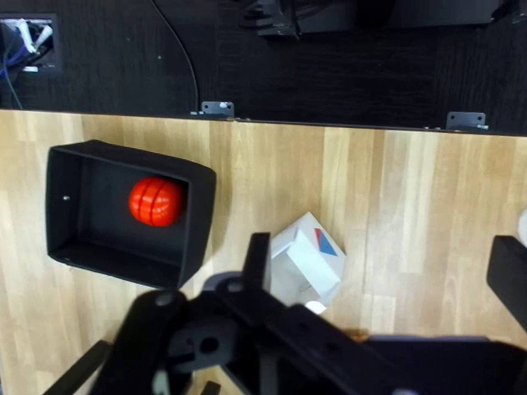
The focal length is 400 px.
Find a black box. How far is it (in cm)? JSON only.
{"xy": [101, 242], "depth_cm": 50.9}
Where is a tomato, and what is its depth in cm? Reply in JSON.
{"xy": [155, 202], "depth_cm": 43.4}
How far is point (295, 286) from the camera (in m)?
0.434
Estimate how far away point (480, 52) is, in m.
1.048
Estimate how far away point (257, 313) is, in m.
0.100
